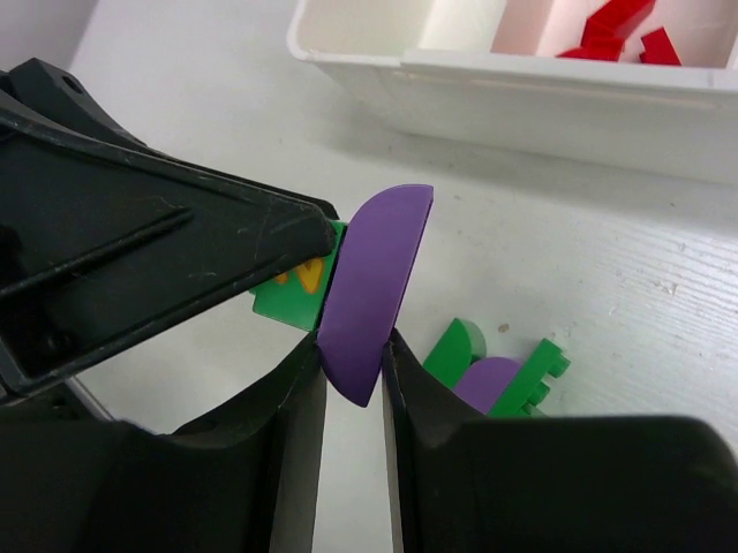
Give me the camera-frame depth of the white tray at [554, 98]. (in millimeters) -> It's about 171 millimeters away.
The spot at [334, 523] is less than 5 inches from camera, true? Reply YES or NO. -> NO
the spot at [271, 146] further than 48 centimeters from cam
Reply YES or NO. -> NO
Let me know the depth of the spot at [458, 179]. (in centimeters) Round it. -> The camera is 26 centimeters from the spot at [458, 179].
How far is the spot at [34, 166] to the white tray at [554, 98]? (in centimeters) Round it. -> Roughly 17 centimeters in a straight line.
